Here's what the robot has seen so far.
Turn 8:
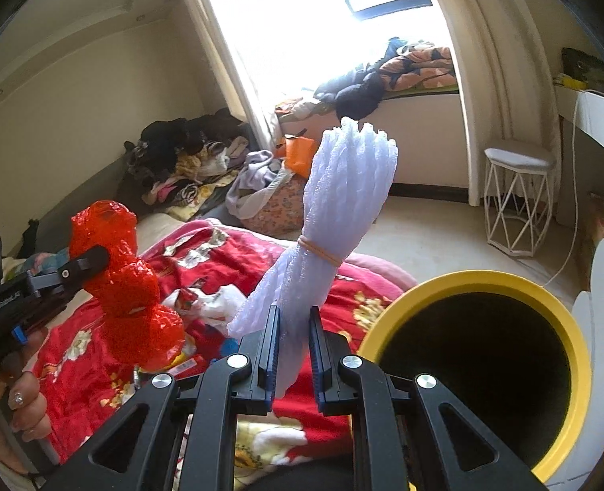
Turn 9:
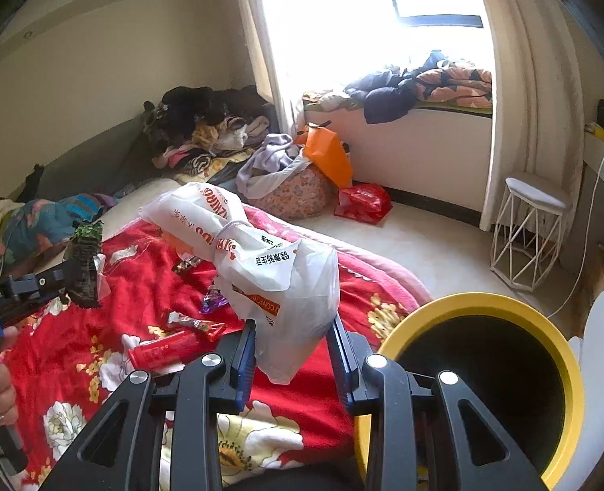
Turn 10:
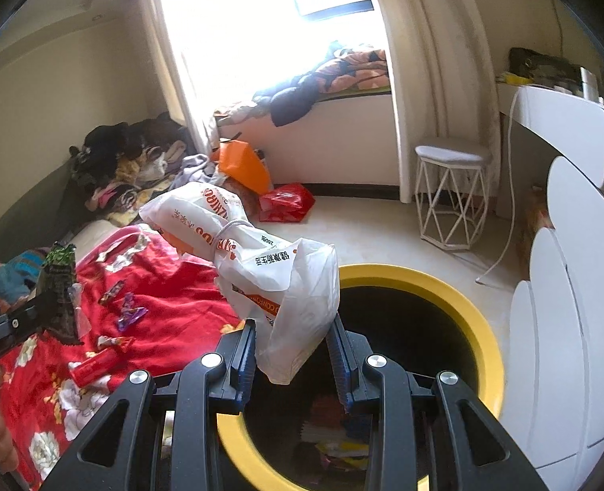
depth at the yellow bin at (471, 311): 20.0 cm
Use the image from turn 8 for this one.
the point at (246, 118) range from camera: 170.8 cm
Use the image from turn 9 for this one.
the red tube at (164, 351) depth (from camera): 22.5 cm
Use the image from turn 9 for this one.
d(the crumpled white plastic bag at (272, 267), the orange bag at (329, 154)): 145.9 cm
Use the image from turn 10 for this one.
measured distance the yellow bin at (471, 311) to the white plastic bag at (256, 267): 22.2 cm
